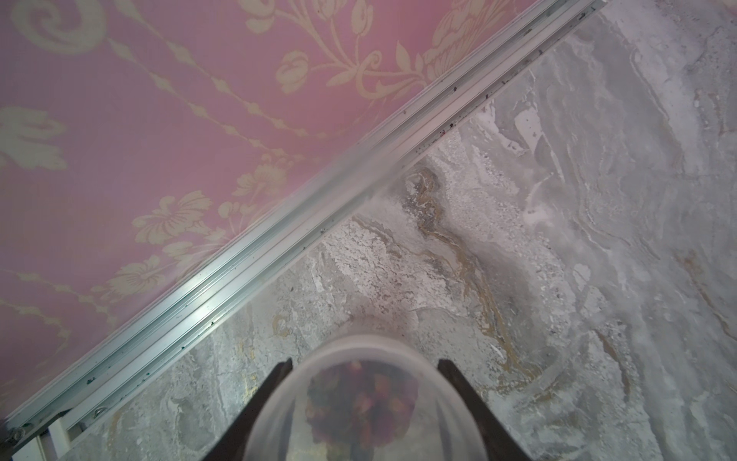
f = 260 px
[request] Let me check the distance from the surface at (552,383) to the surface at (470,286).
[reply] 0.071 m
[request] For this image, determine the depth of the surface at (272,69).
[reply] 0.147 m
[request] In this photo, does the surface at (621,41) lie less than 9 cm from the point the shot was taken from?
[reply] nope
